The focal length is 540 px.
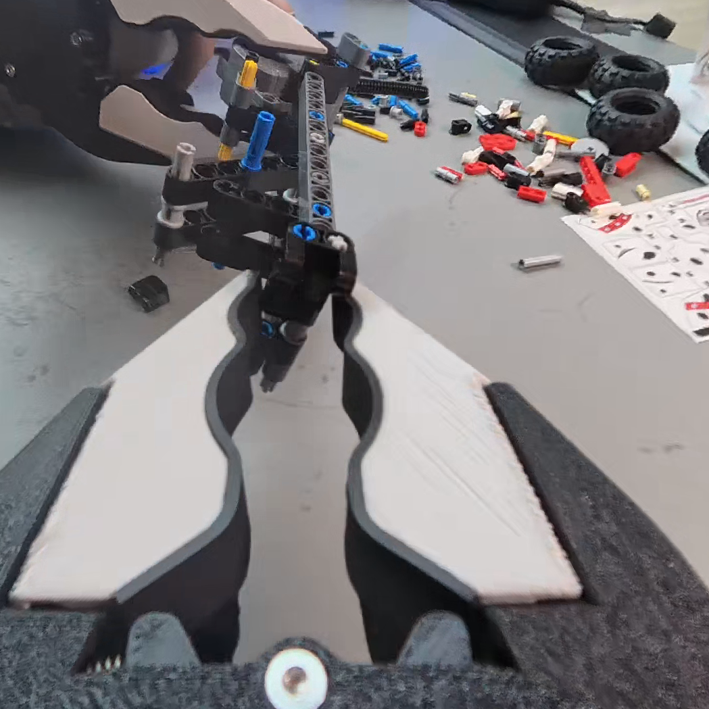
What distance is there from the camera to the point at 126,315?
0.256 meters

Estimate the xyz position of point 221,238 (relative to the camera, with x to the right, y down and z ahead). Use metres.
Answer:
(-0.037, -0.032, 0.145)

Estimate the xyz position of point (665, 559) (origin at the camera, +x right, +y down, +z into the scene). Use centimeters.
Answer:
(3.8, 2.5, 7.2)

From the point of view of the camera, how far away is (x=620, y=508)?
78 millimetres

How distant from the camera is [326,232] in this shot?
13.1cm

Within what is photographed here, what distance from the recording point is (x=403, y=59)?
0.481 metres

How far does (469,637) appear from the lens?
0.067 m

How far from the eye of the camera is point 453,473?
3.19 inches

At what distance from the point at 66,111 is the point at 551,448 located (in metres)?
0.267

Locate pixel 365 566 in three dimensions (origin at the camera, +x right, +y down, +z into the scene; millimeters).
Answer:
(1, 29, 76)

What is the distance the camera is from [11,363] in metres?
0.231

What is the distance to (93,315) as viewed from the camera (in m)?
0.254

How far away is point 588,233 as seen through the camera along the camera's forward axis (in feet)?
1.085
